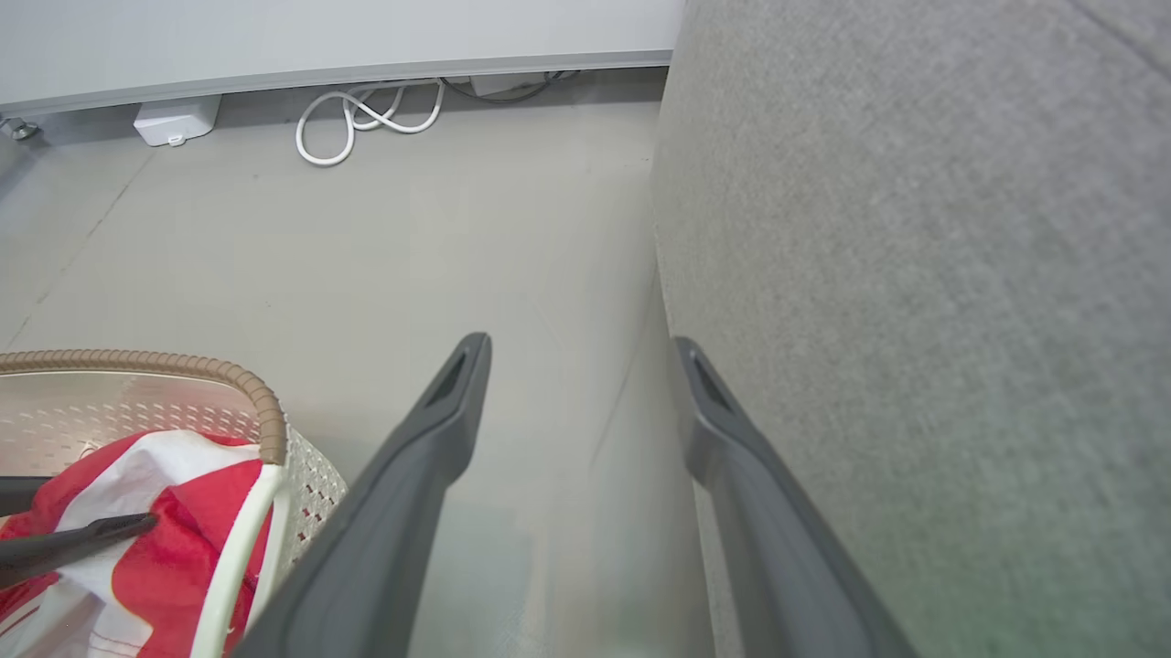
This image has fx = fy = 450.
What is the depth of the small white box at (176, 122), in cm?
56.1
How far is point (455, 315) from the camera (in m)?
0.444
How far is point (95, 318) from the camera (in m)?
0.449
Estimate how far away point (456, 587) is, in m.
0.321
